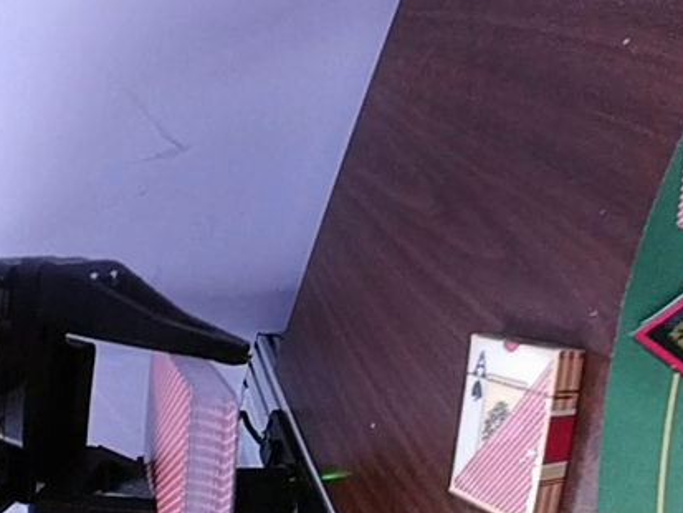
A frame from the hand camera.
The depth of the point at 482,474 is 27 cm.
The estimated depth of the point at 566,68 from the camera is 28 cm.
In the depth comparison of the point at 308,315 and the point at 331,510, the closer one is the point at 331,510.
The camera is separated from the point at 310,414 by 52 cm.
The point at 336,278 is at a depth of 51 cm.
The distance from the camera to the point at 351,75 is 54 cm.
